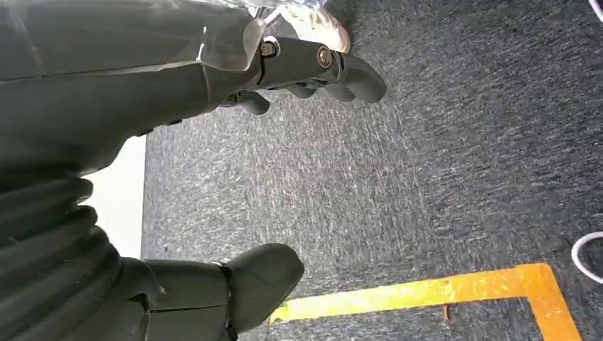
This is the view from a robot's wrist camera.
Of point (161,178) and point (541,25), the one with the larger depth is point (161,178).
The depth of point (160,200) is 109.8 cm.
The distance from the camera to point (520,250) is 47.9 cm.
